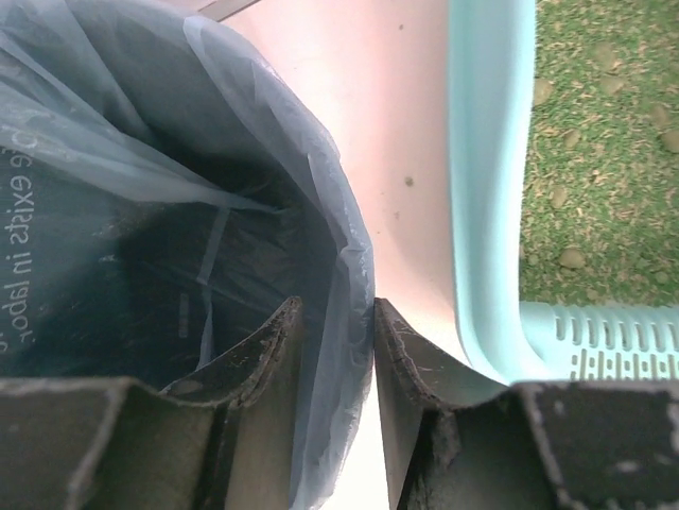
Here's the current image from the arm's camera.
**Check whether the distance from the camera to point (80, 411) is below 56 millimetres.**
yes

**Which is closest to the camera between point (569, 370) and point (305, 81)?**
point (569, 370)

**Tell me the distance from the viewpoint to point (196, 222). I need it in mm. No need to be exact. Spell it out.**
three hundred thirty-six millimetres

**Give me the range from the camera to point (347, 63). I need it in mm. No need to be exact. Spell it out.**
four hundred thirty millimetres

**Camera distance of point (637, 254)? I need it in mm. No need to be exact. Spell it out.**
four hundred one millimetres

